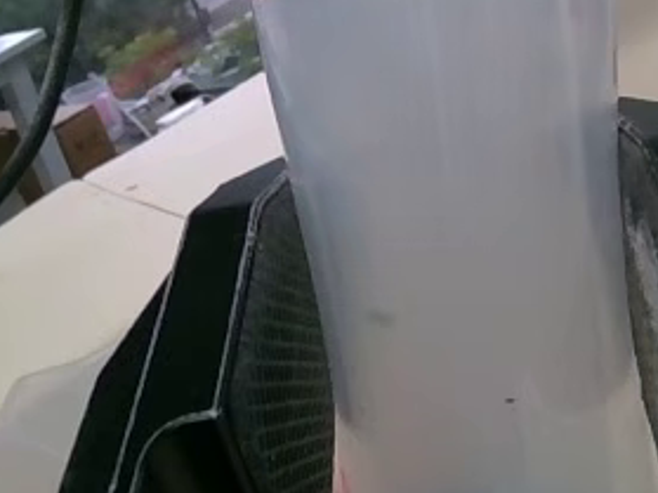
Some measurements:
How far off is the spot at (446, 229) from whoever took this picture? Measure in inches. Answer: The camera is 3.3 in from the spot at (446, 229).
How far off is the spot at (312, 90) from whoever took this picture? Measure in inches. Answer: The camera is 3.2 in from the spot at (312, 90).
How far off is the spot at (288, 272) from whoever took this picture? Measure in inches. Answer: The camera is 3.4 in from the spot at (288, 272).
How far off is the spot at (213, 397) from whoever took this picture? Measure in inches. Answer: The camera is 2.6 in from the spot at (213, 397).
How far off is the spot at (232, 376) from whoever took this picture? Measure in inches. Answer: The camera is 2.7 in from the spot at (232, 376).
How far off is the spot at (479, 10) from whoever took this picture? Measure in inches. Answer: The camera is 3.0 in from the spot at (479, 10).
